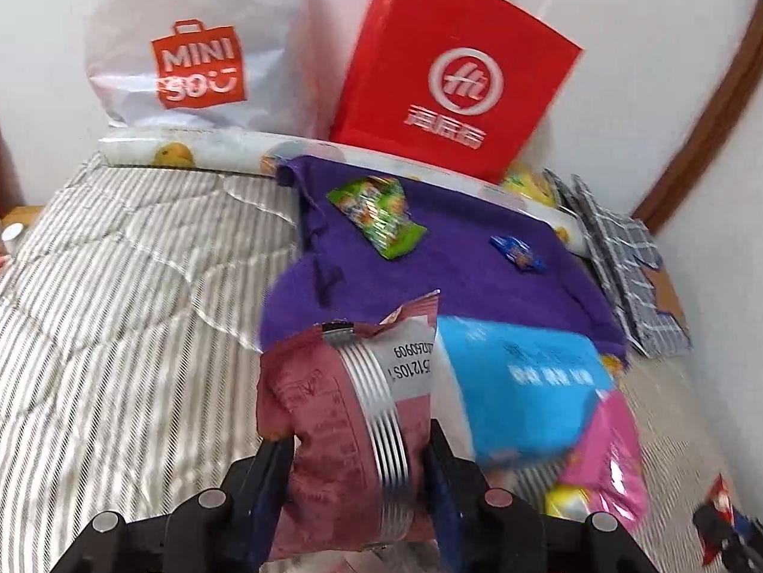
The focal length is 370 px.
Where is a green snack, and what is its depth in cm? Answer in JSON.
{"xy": [375, 204], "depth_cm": 30.0}
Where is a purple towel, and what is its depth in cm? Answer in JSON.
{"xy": [341, 279], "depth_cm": 27.5}
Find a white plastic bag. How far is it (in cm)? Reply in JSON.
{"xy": [198, 36], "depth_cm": 22.6}
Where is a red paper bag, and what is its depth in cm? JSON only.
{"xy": [454, 74], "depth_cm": 32.0}
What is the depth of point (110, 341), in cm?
19.1
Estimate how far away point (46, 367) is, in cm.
16.4
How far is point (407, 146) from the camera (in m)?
0.40
